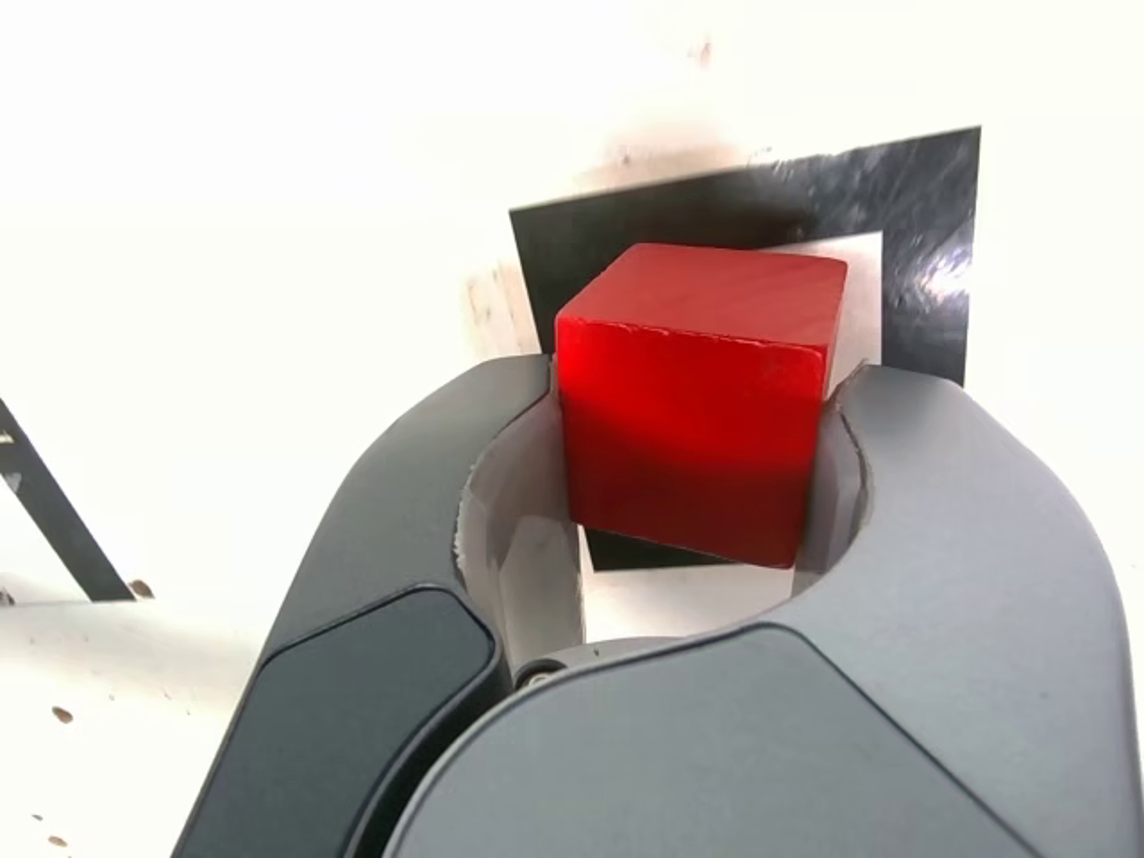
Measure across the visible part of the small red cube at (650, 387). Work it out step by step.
Real size ≈ 4.0 cm
Edges: (558, 373), (820, 415)
Apparent size = √((820 - 558)² + (415 - 373)²) = 265 px
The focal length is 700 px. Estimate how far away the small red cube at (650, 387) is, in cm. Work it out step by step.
Depth = focal length · real size / apparent size = 700 · 4.0 / 265 = 10.6 cm
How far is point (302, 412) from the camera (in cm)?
19.6
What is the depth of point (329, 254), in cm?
17.1
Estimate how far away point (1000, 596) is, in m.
0.064
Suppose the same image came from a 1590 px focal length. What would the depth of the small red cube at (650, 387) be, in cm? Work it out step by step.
Depth = focal length · real size / apparent size = 1590 · 4.0 / 265 = 24.0 cm
